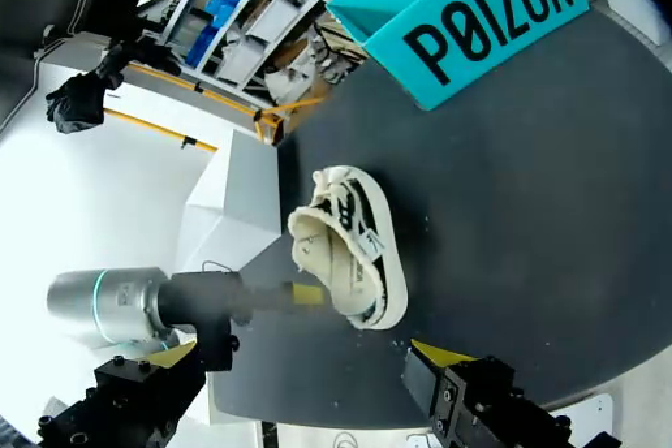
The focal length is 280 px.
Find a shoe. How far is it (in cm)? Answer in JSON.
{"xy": [344, 233], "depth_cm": 31.2}
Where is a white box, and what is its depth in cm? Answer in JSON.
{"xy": [276, 16], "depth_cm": 147.8}
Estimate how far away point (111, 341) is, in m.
0.28
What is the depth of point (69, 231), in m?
1.19
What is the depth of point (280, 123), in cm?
233.8
